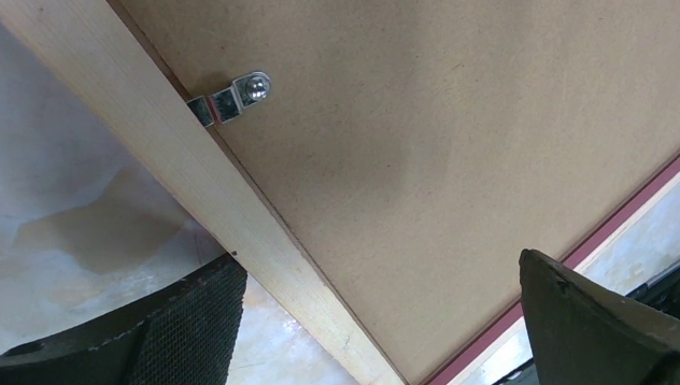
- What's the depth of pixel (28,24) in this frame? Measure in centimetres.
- Around 8.8 centimetres.
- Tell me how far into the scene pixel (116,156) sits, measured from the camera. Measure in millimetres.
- Around 117 millimetres.
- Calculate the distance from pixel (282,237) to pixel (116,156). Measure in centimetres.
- Around 5.0 centimetres.
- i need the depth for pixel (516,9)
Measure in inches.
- Around 5.9 inches.
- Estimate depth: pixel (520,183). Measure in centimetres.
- Around 20.8 centimetres.
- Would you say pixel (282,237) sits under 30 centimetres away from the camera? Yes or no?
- Yes.
